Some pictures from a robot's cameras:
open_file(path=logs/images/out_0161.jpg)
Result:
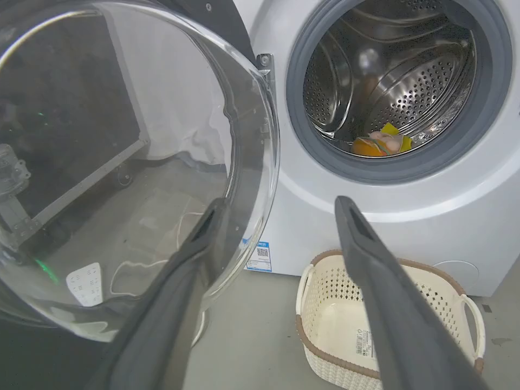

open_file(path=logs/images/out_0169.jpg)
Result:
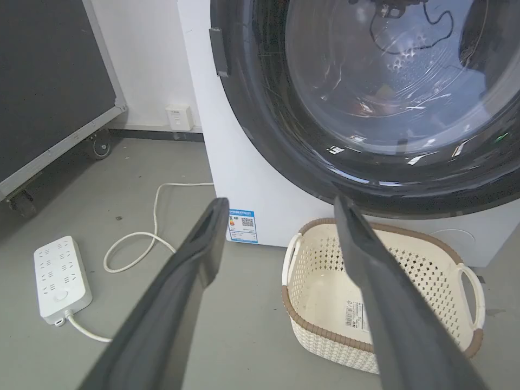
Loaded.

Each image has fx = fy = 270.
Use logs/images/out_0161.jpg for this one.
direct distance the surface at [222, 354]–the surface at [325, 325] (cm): 23.8
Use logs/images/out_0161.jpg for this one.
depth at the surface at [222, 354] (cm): 58.8
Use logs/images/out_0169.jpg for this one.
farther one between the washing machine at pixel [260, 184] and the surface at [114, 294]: surface at [114, 294]
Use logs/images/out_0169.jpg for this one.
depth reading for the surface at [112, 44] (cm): 103.3
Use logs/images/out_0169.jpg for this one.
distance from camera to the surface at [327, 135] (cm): 43.8
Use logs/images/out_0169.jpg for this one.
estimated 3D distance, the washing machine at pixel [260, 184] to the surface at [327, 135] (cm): 17.7
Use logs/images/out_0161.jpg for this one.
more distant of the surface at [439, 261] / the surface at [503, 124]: surface at [439, 261]
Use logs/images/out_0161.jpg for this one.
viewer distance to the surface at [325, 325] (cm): 60.5
